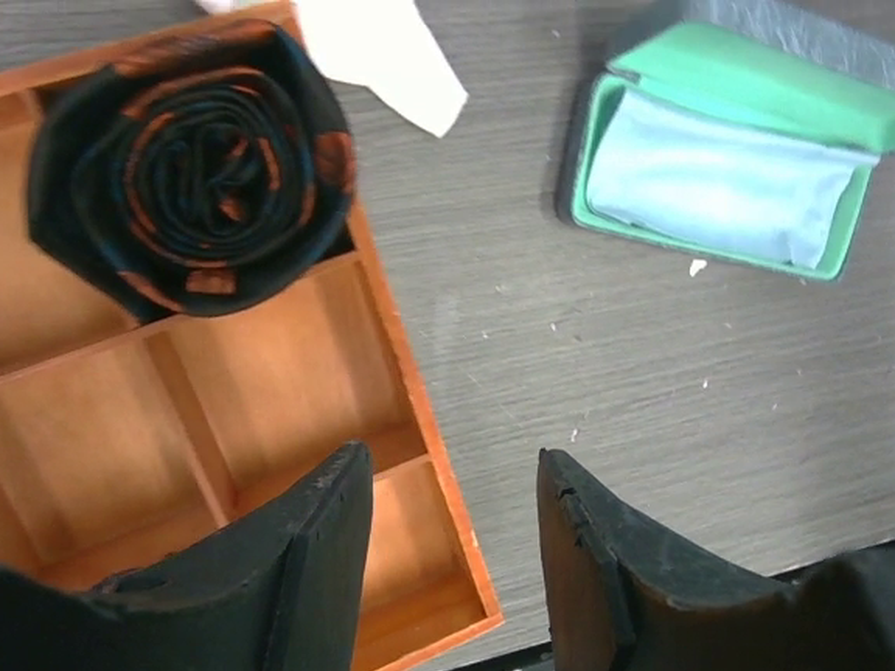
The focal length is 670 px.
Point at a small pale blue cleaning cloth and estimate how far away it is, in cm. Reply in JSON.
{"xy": [712, 182], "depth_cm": 32.6}
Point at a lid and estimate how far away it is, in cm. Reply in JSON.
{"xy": [749, 61], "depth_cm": 25.8}
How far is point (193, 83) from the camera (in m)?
0.210
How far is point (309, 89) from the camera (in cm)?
21.0
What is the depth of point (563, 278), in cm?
32.2
